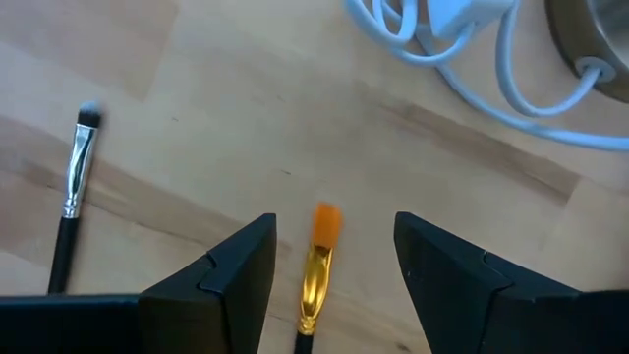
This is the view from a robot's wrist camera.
[INFO] the silver ferrule at (80, 163) lateral offset (centimeters; positive means left): 11.3
[INFO] the brush at (328, 216) lateral offset (centimeters; use signs: + is left): 0.3
[INFO] the gold ferrule at (319, 254) lateral offset (centimeters; positive means left): 0.7
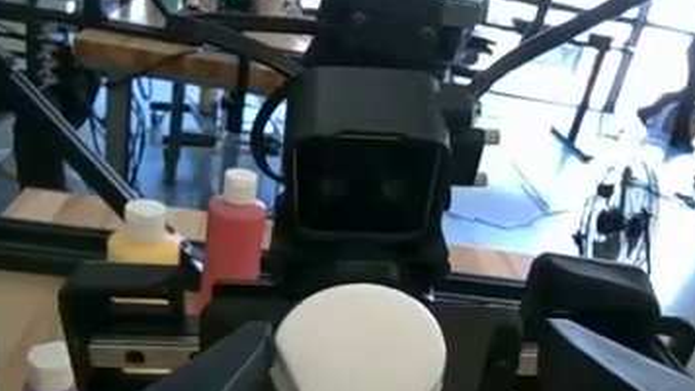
[INFO] the small pink bottle at (237, 212) lateral offset (centimeters; use signs: + is left): 11.4
[INFO] the yellow bottle at (145, 243) lateral offset (centimeters; positive means left): 16.2
[INFO] the white cap at (358, 339) lateral offset (centimeters; use signs: + is left): 1.1
